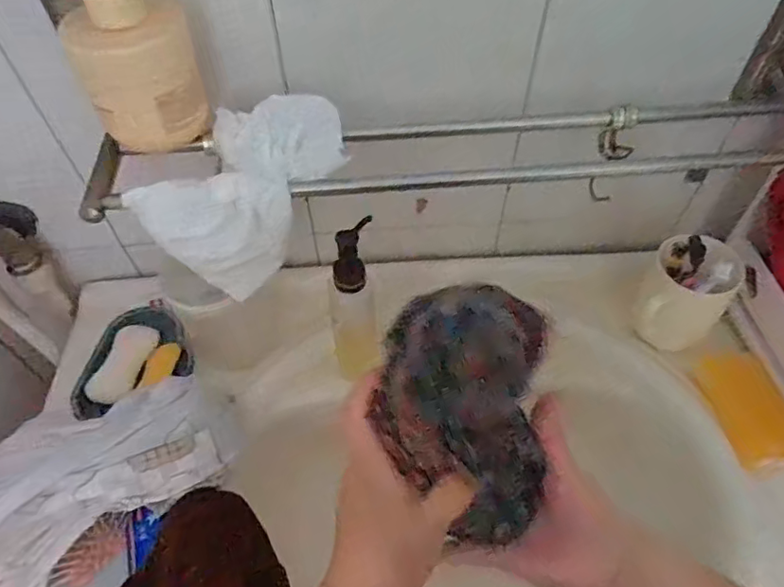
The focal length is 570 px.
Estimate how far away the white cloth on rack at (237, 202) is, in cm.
43.5
